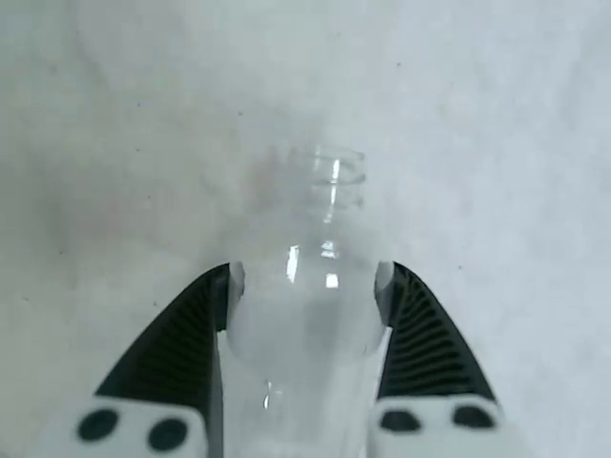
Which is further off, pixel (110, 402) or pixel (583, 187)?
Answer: pixel (583, 187)
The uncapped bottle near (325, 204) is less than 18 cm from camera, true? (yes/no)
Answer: yes
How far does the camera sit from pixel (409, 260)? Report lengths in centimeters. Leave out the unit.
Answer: 13.8
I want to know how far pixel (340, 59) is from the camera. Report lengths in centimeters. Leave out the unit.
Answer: 12.1
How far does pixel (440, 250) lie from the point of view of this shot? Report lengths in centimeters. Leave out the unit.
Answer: 13.6
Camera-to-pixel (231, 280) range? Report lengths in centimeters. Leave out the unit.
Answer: 12.9
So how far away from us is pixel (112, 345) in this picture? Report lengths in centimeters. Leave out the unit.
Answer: 15.2
